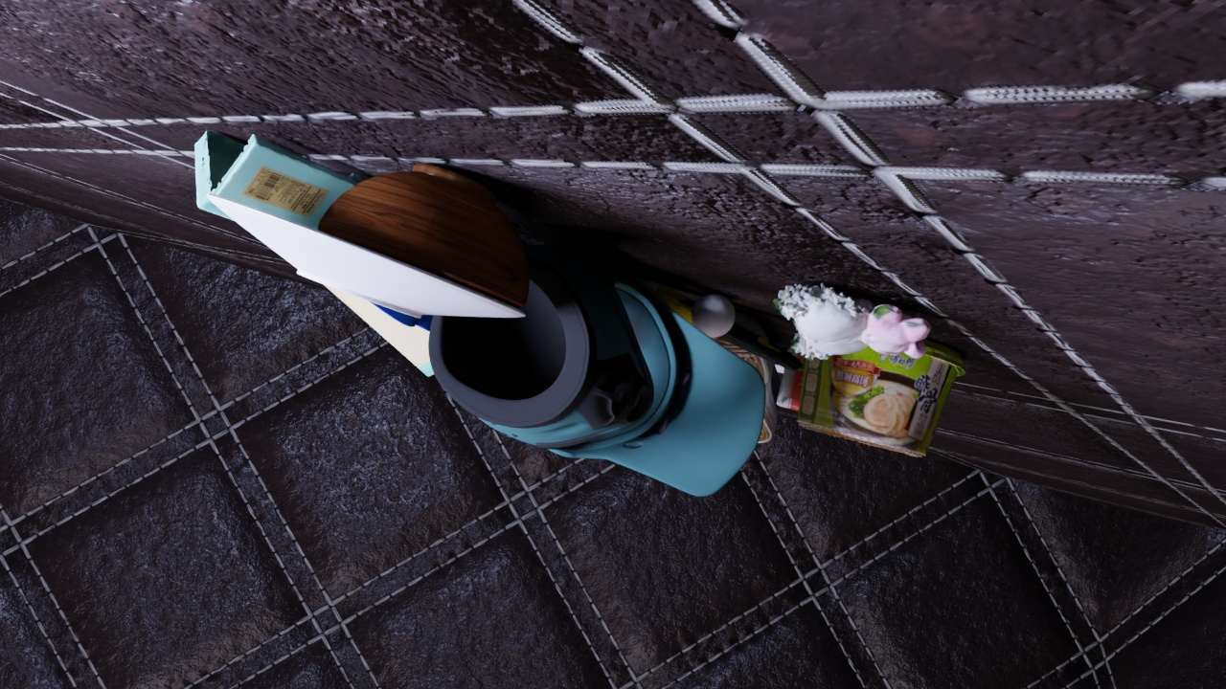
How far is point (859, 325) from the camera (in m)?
0.631
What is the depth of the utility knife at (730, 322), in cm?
84.5
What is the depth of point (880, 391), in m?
0.755
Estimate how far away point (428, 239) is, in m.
0.570
